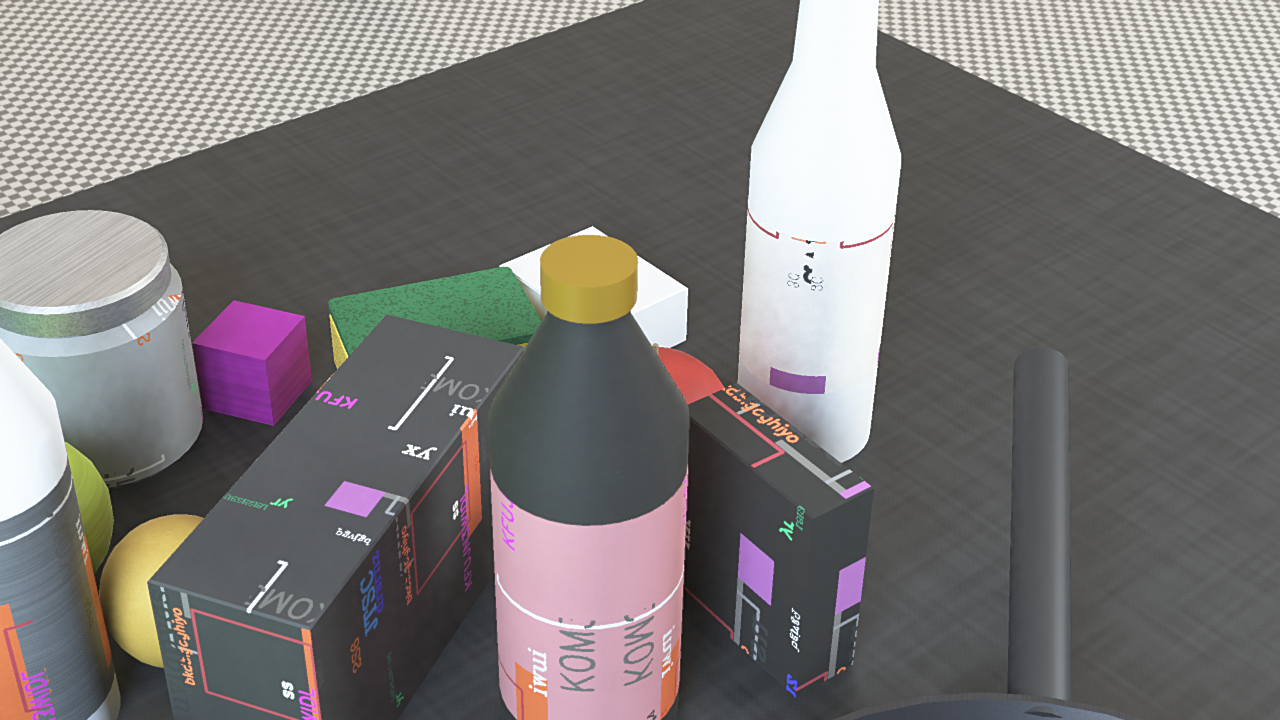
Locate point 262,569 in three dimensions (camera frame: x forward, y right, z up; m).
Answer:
(0.579, -0.123, -0.068)

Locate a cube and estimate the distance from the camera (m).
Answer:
(252, 362), 0.769 m

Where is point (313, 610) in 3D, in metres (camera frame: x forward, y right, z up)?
(0.564, -0.104, -0.080)

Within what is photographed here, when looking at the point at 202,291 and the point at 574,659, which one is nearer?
the point at 574,659

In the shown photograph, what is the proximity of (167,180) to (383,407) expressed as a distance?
1.201ft

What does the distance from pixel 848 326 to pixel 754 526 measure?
0.404 feet

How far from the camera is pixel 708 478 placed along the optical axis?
655 millimetres

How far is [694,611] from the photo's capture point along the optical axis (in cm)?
69.5

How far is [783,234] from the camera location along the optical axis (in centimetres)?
70.5

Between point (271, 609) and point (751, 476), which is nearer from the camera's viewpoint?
point (271, 609)

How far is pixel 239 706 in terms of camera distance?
0.594m

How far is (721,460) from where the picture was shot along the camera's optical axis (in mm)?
643

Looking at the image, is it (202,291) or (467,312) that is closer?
(467,312)

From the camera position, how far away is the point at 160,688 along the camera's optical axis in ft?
2.156

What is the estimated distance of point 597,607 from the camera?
0.580 m

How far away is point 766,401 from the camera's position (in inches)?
29.75

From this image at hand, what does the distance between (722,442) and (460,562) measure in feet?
0.369

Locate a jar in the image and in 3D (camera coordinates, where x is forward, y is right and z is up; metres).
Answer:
[104,337], at (0.705, -0.212, 0.009)

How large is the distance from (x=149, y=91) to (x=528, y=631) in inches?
87.90
